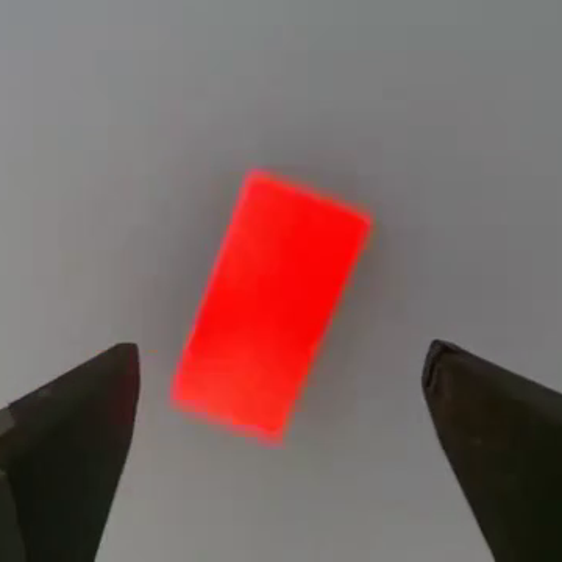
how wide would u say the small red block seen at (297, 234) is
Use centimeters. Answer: 2.8
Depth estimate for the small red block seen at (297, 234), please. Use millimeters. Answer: 111
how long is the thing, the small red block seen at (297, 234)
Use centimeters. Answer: 5.9
